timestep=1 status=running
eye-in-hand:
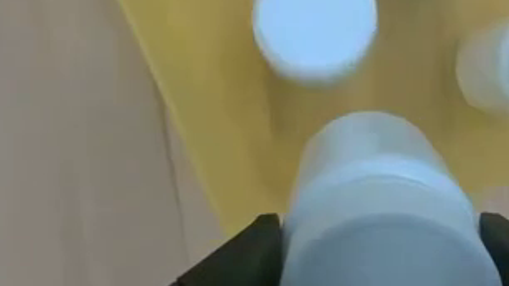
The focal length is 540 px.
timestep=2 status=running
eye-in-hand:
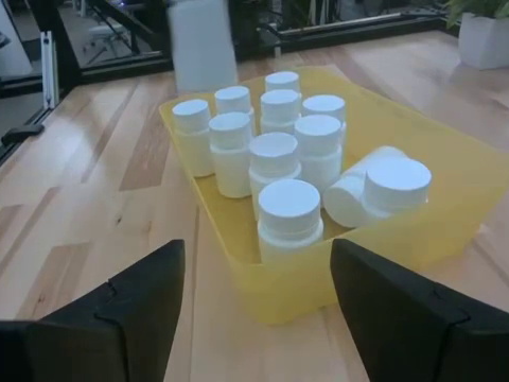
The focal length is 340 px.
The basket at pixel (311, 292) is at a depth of 20.6 centimetres.
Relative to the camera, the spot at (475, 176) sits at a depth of 23.7 centimetres.
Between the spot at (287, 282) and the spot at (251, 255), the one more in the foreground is the spot at (287, 282).
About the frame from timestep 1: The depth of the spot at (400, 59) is 22.8 centimetres.
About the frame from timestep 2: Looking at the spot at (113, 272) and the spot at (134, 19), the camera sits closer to the spot at (113, 272).
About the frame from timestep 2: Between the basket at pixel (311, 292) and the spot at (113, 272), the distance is 15.7 centimetres.
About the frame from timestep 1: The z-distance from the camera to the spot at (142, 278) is 24.4 centimetres.
